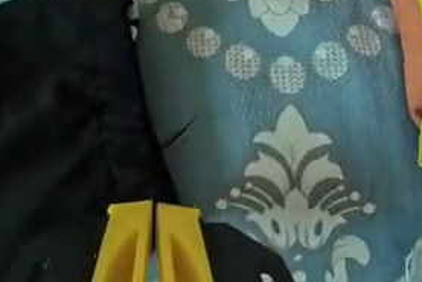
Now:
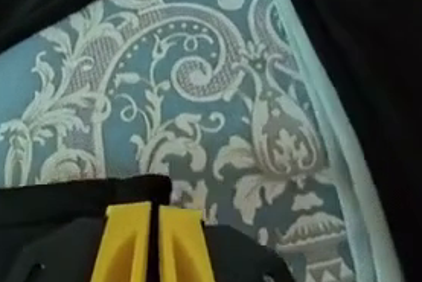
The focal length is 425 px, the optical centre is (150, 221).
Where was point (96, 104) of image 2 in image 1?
out of view
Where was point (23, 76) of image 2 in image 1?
out of view
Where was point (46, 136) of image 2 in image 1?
out of view
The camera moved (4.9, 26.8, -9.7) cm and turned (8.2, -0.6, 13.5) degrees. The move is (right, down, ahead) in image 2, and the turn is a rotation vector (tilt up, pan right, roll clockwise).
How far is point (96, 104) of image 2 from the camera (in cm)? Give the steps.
Same point in image 1: out of view, so can't triangulate
Estimated depth ≈ 25.3 cm
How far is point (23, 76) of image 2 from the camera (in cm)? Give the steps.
Same point in image 1: out of view, so can't triangulate
Estimated depth ≈ 27.3 cm
